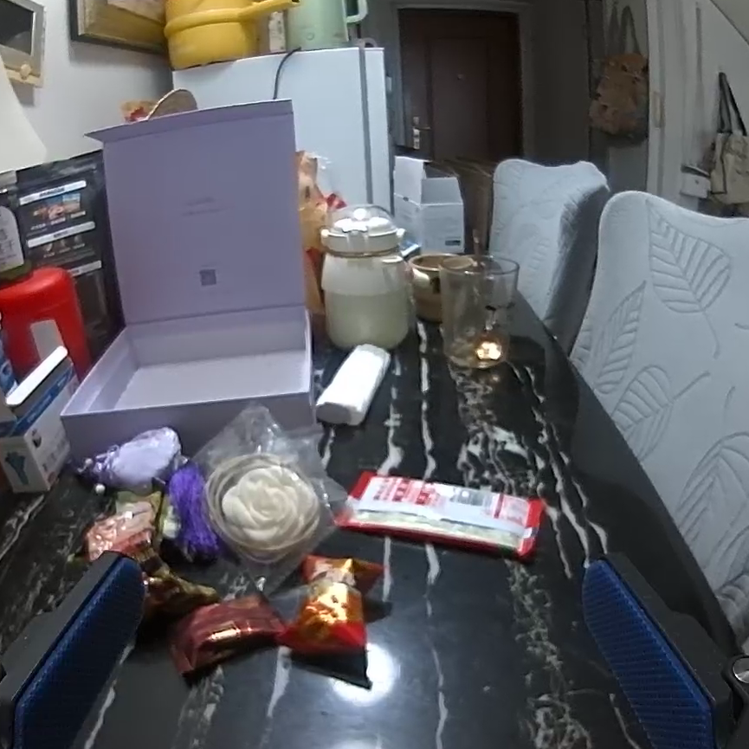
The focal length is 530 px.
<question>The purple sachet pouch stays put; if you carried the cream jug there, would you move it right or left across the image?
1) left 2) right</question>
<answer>1</answer>
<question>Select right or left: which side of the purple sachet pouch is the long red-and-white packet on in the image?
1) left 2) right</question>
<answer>2</answer>
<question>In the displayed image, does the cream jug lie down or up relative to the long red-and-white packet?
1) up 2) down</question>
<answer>1</answer>
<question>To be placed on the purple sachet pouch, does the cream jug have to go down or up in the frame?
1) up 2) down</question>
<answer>2</answer>
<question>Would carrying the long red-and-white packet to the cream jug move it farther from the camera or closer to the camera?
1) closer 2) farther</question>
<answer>2</answer>
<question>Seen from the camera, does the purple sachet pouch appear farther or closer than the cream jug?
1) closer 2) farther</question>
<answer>1</answer>
